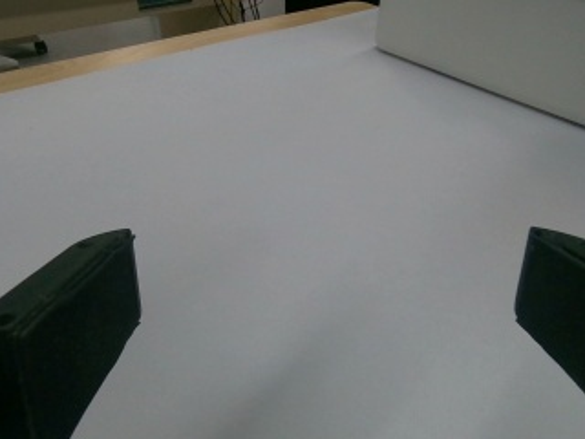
the white bin at (529, 55) depth value (cm): 34.0
deeper of the surface at (545, 17) and the surface at (461, 202): surface at (545, 17)
camera-to-surface at (48, 328) distance (cm): 6.2
the surface at (375, 240)-the surface at (132, 88) closer to camera: surface at (375, 240)
the white bin at (529, 55) distance from the surface at (48, 328) (cm): 40.0
the surface at (83, 331) distance from lens (cm): 7.1
